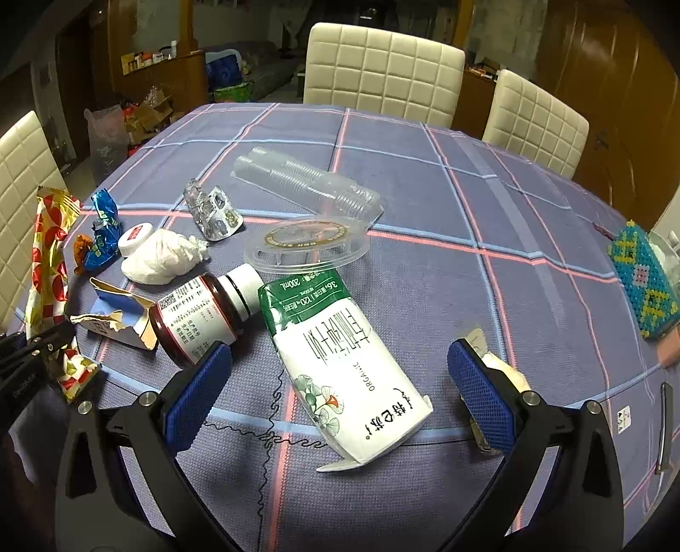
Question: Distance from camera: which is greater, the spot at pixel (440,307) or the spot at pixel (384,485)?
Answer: spot at pixel (440,307)

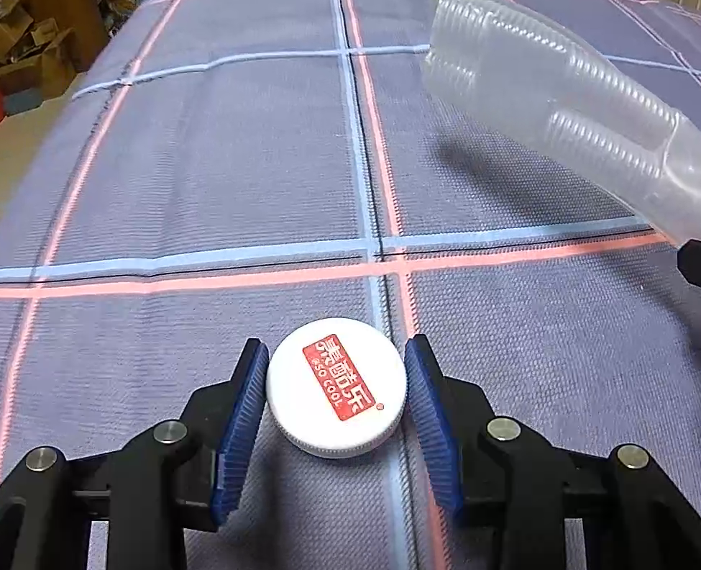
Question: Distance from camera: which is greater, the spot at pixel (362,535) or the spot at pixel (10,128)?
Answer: spot at pixel (10,128)

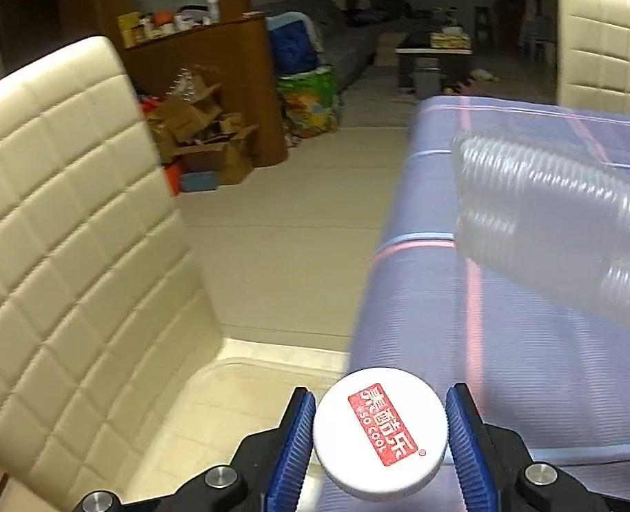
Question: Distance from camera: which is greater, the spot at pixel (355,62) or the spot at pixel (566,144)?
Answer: spot at pixel (355,62)

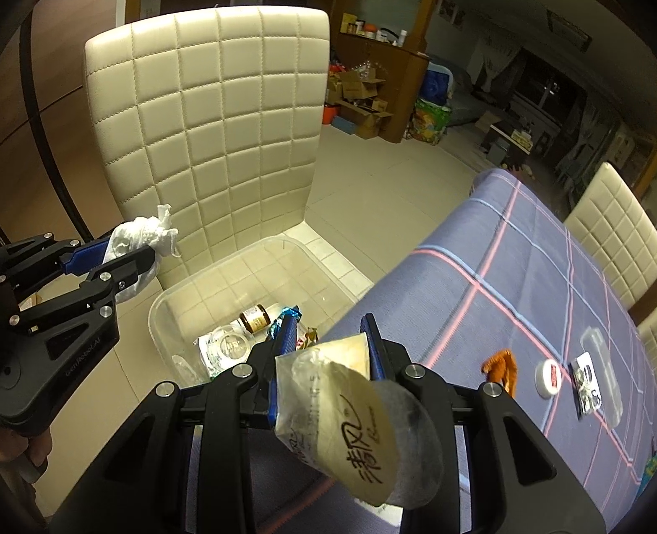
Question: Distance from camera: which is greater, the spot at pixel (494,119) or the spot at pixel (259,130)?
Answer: spot at pixel (494,119)

